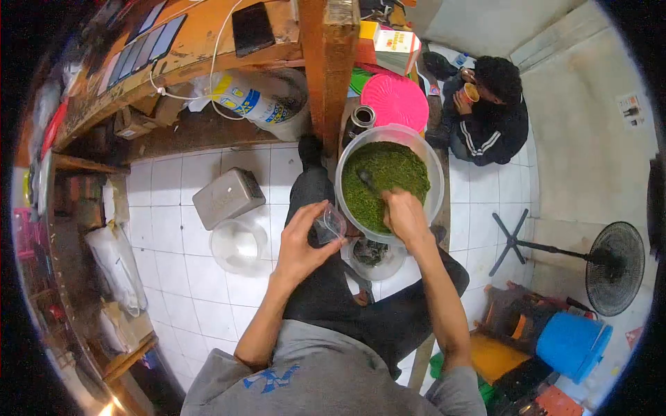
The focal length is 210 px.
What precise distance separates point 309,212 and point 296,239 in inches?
2.08

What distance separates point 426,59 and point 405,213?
135.9 centimetres

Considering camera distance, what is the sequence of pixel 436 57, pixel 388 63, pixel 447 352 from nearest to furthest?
pixel 447 352, pixel 388 63, pixel 436 57

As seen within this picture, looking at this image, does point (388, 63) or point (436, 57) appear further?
point (436, 57)

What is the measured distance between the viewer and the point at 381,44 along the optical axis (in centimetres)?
51.6

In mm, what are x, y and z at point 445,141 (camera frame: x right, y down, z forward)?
(632, -386, 1117)

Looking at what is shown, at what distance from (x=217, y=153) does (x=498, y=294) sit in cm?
221.5

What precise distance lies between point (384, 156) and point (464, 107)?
28.29 inches

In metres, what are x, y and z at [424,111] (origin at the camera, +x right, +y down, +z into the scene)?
(0.297, -0.331, 0.650)

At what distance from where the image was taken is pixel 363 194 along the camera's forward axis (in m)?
0.51

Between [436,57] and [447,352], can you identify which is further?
[436,57]

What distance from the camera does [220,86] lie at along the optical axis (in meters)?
0.43

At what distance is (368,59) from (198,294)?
146.3cm

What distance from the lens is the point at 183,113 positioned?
33.22 inches

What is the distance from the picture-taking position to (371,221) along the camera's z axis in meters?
0.47

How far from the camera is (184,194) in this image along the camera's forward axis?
1027 millimetres

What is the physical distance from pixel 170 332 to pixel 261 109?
1515mm

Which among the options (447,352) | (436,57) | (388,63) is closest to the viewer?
(447,352)

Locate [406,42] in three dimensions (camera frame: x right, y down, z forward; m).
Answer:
(0.206, -0.506, 0.489)

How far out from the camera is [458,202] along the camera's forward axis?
3.908ft

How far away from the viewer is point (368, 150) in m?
0.52

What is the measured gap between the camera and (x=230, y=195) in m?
0.85

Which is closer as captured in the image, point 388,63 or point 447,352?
point 447,352
